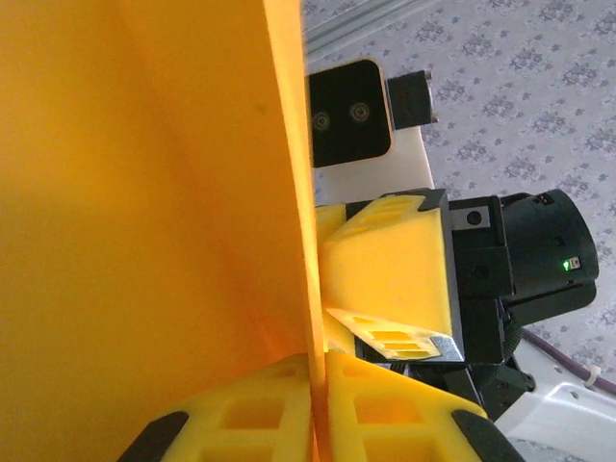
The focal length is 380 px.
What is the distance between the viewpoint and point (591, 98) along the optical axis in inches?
22.82

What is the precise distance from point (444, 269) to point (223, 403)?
0.060m

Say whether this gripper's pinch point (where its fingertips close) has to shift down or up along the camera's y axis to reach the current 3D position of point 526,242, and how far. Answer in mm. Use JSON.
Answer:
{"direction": "up", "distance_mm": 29}

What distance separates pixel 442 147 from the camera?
67.0 centimetres

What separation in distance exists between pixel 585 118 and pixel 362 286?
0.670 metres

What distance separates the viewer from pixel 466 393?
22.5 centimetres

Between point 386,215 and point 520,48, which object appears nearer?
point 386,215

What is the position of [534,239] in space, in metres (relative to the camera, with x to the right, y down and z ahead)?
(0.120, 0.004, 0.202)

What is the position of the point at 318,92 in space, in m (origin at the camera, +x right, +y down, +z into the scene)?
(0.002, -0.062, 0.169)

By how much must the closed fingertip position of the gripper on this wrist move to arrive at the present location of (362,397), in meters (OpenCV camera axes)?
(0.008, -0.005, -0.024)

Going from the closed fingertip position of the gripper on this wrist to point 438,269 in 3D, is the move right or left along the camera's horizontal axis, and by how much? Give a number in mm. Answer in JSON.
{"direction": "right", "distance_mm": 30}

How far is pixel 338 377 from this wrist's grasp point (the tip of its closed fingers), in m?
0.019

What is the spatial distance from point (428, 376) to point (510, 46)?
0.620 m

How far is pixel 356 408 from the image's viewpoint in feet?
0.223

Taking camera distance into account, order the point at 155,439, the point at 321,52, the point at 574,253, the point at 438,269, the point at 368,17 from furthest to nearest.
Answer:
the point at 321,52
the point at 368,17
the point at 574,253
the point at 438,269
the point at 155,439

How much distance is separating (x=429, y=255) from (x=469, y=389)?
17.1 centimetres

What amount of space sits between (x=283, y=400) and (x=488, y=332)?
0.104 m

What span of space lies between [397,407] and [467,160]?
2.168 ft

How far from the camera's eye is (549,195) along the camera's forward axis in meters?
0.213

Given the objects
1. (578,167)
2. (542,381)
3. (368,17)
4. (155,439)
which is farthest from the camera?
(368,17)

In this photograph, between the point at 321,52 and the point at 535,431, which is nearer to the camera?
the point at 535,431

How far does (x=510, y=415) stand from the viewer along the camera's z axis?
0.819 feet

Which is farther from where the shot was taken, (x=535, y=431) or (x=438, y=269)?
(x=535, y=431)

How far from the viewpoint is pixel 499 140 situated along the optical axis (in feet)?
2.102

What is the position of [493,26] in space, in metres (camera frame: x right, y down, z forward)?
(0.307, -0.348, 0.635)

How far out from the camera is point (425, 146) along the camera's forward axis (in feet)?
2.227

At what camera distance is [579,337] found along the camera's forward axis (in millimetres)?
553
